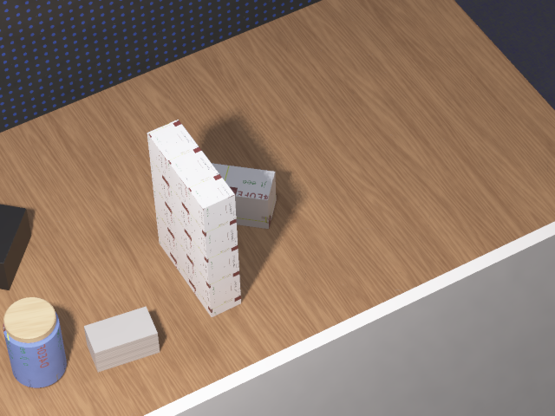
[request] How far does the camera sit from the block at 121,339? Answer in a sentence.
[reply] The camera is separated from the block at 121,339 by 2.99 m.
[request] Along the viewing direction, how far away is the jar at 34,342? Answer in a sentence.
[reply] The depth of the jar at 34,342 is 2.90 m.
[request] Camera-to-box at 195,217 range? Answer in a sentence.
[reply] The box at 195,217 is at a depth of 2.92 m.
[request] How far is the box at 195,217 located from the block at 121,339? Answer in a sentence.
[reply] The box at 195,217 and the block at 121,339 sit about 0.24 m from each other.
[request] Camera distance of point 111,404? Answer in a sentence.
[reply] Looking through the camera, point 111,404 is about 2.97 m away.
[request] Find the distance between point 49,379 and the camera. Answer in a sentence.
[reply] Point 49,379 has a depth from the camera of 2.98 m.
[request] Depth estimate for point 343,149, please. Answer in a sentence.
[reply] The distance between the lens and point 343,149 is 3.31 m.
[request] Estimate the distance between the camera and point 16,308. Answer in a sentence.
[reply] Point 16,308 has a depth from the camera of 2.93 m.
